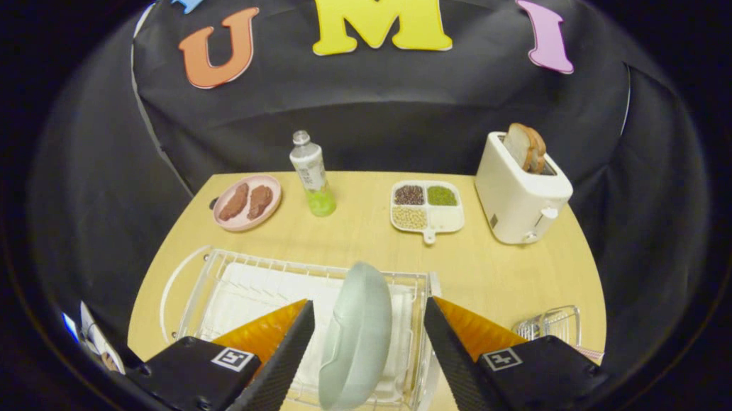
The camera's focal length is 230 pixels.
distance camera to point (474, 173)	68.7 centimetres
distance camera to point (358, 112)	57.2 centimetres
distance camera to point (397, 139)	62.6 centimetres
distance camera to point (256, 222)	48.6 centimetres
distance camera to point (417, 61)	44.4 centimetres
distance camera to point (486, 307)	30.2 centimetres
